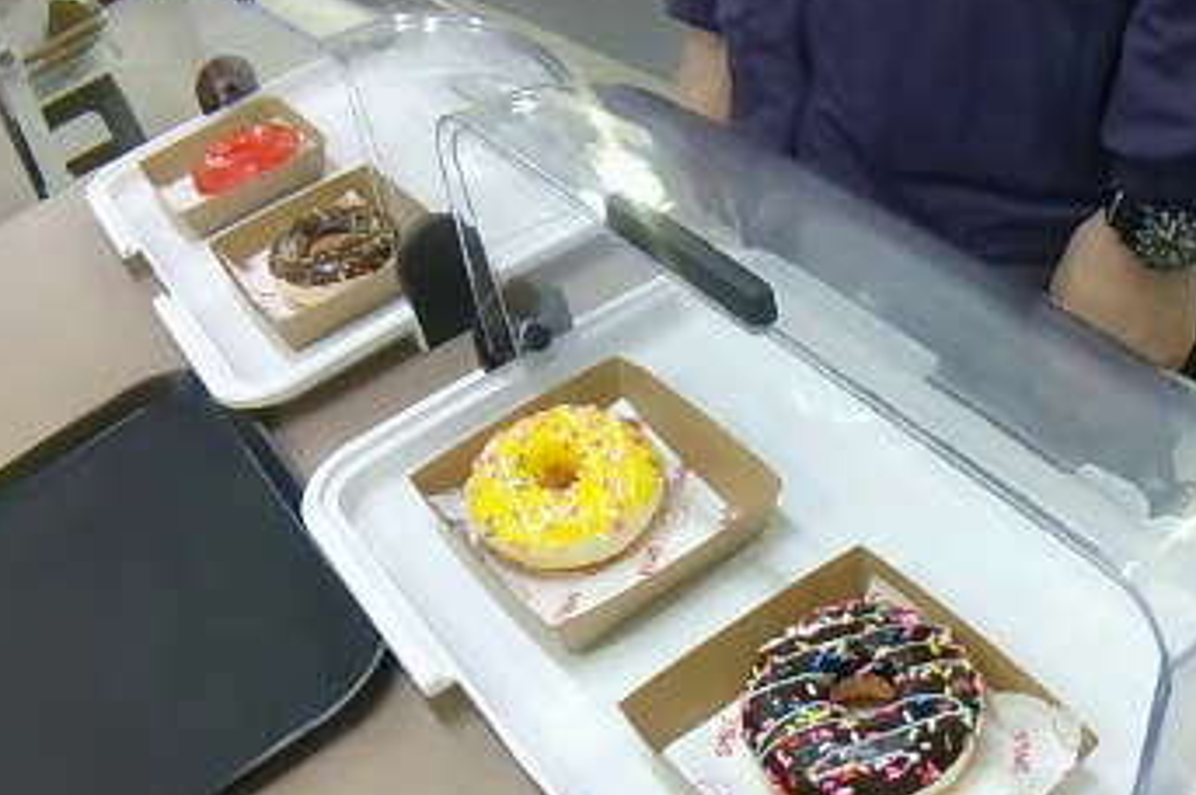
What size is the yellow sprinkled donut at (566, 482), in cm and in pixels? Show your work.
True span ≈ 9.1 cm
Edges: (468, 488), (664, 488)
Span in the image = 664 − 468 = 196 px
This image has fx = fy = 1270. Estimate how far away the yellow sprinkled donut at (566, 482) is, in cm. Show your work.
Distance = focal length × true span ÷ span in the image = 1270 × 9.1 ÷ 196 = 59.0 cm
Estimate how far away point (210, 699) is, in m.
0.565
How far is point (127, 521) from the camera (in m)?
0.664
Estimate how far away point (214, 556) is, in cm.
63.1
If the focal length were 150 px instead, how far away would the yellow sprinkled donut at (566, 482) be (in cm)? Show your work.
Distance = focal length × true span ÷ span in the image = 150 × 9.1 ÷ 196 = 7.0 cm
